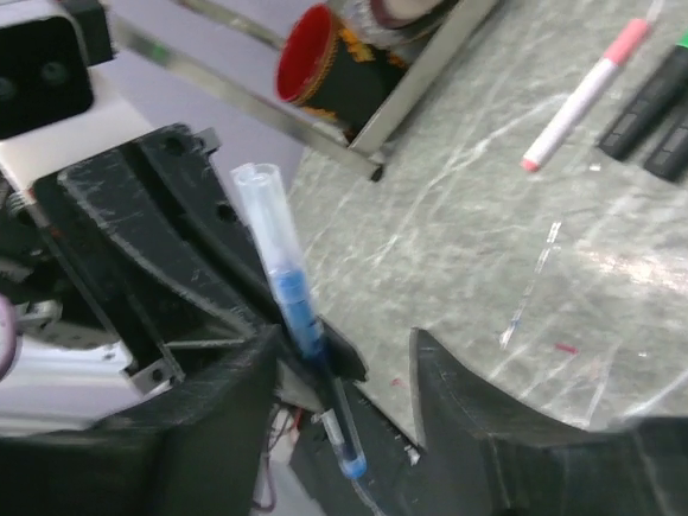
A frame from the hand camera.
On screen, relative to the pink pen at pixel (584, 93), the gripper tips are lower.
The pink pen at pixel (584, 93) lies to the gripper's right.
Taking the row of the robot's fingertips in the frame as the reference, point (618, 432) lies below it.
